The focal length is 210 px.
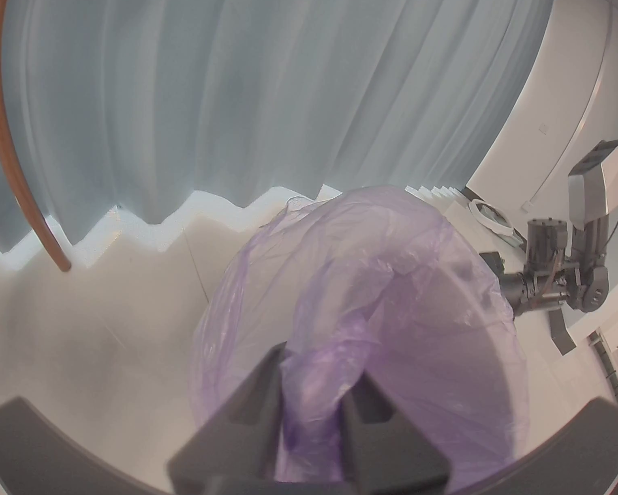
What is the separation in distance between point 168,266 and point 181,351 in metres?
0.183

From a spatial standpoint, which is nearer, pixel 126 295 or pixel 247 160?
pixel 126 295

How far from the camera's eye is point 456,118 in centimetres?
72.9

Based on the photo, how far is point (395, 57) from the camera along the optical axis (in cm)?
42.9

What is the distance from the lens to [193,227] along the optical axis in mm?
480

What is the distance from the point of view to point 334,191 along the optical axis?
0.765 m

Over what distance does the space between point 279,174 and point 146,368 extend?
1.826ft

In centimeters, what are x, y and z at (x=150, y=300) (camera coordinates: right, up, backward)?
(-29.5, -10.3, -32.7)

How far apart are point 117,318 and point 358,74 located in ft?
2.403

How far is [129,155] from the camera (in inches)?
11.78

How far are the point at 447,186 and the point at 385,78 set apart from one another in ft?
3.555

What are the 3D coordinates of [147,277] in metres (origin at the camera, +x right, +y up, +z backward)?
(-0.323, -0.064, -0.355)

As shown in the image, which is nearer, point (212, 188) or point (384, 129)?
point (212, 188)

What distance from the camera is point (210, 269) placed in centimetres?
41.9

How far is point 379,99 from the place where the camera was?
1.753 ft

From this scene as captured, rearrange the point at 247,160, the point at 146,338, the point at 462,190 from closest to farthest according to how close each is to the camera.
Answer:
the point at 146,338
the point at 247,160
the point at 462,190

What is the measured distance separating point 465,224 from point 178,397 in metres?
1.472

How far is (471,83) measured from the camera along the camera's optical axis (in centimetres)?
59.4

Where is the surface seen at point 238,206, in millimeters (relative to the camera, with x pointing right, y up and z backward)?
(-203, 116, -575)

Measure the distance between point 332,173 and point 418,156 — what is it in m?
0.427

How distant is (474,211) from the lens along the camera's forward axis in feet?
4.246

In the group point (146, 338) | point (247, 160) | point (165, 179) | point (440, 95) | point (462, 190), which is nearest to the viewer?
point (146, 338)

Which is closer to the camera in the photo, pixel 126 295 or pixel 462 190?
pixel 126 295
